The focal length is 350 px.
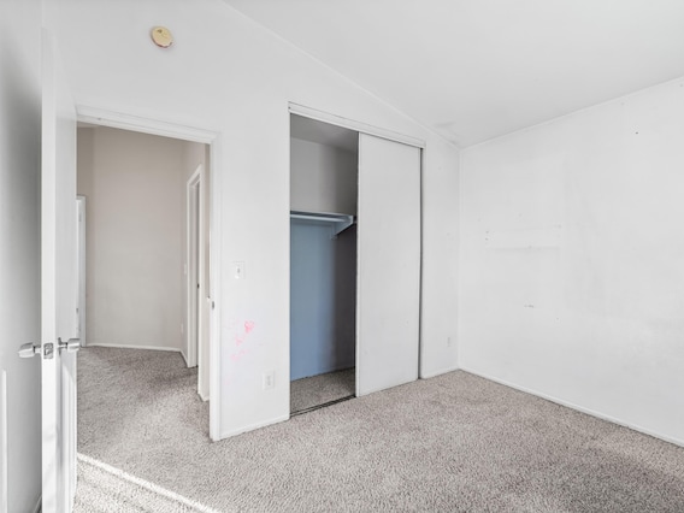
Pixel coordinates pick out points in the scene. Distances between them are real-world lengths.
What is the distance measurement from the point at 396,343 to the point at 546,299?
127cm

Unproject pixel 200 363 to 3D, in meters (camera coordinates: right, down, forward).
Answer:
(-1.19, 0.89, 2.86)

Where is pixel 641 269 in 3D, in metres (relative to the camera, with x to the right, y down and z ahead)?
(1.99, 0.08, 2.37)

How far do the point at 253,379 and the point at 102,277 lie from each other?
311cm

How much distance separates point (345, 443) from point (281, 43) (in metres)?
2.68

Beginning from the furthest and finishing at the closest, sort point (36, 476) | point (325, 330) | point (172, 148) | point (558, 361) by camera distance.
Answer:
point (172, 148) > point (325, 330) > point (558, 361) > point (36, 476)

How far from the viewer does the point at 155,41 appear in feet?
6.28

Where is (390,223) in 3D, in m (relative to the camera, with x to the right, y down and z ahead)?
(0.42, -0.29, 3.03)

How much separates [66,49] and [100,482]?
220 centimetres

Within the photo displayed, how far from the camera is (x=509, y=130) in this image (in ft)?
10.0

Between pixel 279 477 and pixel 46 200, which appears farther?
pixel 279 477

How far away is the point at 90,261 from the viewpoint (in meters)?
4.19

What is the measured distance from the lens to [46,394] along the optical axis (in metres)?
1.11

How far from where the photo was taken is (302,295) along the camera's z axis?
3.32 metres

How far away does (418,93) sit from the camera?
2.77 m

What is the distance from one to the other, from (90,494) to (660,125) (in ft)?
12.7

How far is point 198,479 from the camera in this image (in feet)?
5.76

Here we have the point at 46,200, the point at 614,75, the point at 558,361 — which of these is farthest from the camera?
the point at 558,361

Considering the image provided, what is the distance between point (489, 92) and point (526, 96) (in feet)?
0.87

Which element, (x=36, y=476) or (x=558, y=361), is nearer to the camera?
(x=36, y=476)

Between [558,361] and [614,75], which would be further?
[558,361]

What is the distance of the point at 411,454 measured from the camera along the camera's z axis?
203cm

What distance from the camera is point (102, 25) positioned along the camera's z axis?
1.78 meters
